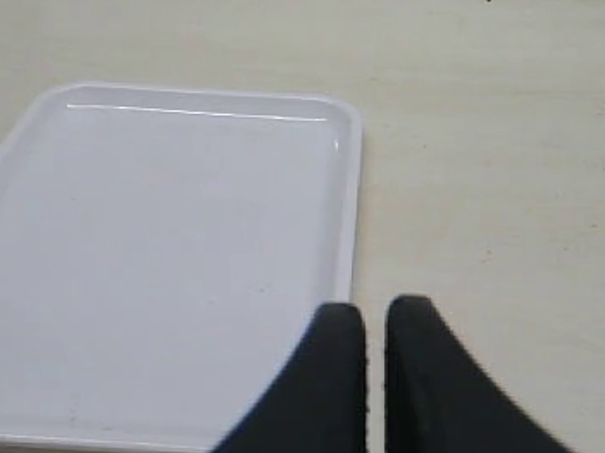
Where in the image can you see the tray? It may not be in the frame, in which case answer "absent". column 119, row 252
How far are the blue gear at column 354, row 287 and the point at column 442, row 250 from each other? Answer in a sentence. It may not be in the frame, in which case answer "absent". absent
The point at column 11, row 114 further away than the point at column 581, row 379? Yes.
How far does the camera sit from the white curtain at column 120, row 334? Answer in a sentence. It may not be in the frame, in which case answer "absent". absent
